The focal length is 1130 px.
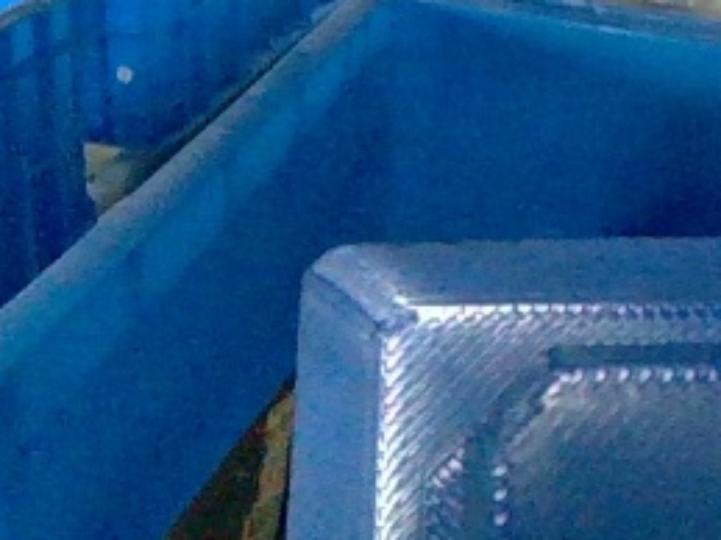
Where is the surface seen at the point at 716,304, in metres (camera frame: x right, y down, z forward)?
(0.021, 0.002, 0.065)

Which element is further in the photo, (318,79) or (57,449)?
(318,79)

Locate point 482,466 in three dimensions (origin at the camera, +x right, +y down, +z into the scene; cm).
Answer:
(0.7, 1.1, 6.5)

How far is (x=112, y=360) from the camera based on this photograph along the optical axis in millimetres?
348

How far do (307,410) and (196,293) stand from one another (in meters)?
0.329

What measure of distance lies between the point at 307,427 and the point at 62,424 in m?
0.266

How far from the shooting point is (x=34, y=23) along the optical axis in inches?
21.19

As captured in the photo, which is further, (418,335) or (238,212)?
(238,212)

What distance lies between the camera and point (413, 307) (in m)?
0.067

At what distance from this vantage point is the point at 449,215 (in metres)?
0.612

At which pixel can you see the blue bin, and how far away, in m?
[26, 435], 0.309 m

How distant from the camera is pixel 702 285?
6.5cm

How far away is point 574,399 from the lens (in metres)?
0.065

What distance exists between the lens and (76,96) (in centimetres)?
59.0

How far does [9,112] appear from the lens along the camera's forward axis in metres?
0.535

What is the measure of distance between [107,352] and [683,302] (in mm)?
293

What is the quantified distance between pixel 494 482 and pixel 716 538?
0.013m

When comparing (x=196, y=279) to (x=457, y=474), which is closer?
(x=457, y=474)
